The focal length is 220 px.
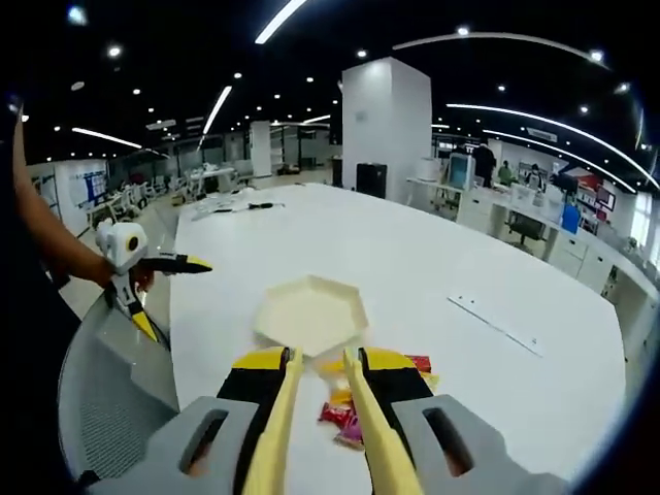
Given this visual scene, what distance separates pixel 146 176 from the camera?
458.2 centimetres

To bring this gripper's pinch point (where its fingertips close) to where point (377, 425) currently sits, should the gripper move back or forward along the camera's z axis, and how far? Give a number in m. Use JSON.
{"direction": "back", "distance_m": 0.078}

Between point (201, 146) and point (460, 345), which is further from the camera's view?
point (201, 146)

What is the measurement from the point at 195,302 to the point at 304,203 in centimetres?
91.3

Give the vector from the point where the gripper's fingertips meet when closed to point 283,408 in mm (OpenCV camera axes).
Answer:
(-25, -4, -70)

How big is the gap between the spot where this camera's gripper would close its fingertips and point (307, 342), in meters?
0.254

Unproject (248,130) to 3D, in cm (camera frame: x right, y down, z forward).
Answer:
(-231.5, -366.0, 547.9)

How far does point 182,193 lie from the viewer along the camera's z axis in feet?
15.670

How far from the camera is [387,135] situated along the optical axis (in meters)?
2.540

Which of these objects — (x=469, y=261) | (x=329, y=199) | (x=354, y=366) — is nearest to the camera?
(x=354, y=366)

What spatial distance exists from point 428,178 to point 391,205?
1591mm

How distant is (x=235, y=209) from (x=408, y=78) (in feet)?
9.771

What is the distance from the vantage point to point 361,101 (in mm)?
2637

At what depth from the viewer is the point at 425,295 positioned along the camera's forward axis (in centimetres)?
47.3

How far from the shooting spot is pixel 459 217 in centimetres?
206.3

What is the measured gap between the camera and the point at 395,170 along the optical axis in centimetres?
271.2

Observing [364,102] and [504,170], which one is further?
[504,170]

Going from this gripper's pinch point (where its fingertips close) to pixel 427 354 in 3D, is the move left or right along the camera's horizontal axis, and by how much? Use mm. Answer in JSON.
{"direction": "right", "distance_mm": 166}

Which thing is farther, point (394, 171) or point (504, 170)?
point (504, 170)

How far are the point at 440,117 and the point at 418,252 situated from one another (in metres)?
6.247

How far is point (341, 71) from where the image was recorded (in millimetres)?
2879

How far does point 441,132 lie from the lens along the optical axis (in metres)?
4.904

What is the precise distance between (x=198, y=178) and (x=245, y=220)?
4839mm

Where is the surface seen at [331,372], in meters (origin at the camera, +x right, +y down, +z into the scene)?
(0.009, 0.180, 0.294)

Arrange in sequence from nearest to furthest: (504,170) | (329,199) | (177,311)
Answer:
(177,311) < (329,199) < (504,170)

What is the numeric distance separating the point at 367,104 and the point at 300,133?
10.710 feet

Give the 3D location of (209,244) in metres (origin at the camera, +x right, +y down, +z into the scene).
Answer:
(-0.433, -0.031, 0.736)
